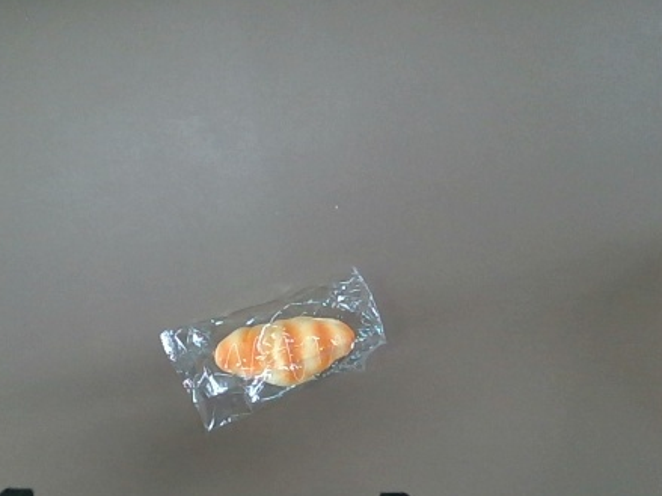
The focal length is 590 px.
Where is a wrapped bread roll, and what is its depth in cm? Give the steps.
Position in the image: (279, 349)
Edges: (219, 366), (354, 340)
Apparent span = sqrt((354 - 219)^2 + (366 - 340)^2) = 137 px
Real span ≈ 13.3 cm
Depth = focal length * real span / apparent span = 590 * 13.3 / 137 = 57.3 cm
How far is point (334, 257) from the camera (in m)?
0.569
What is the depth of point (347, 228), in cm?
56.6
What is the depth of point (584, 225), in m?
0.578
